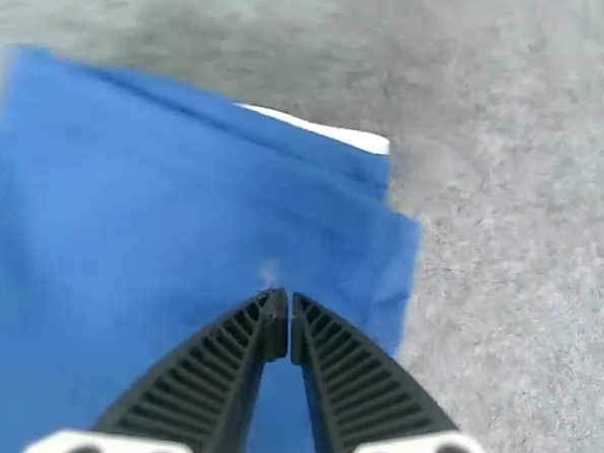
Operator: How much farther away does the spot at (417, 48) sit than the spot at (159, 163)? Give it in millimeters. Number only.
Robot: 47
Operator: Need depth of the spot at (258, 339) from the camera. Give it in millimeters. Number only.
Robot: 113
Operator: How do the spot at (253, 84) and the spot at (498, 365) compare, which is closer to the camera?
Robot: spot at (253, 84)
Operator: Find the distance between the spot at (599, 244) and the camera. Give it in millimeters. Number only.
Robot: 292
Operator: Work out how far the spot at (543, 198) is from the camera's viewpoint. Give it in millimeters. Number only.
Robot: 281
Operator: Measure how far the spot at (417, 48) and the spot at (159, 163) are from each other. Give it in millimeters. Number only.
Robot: 156
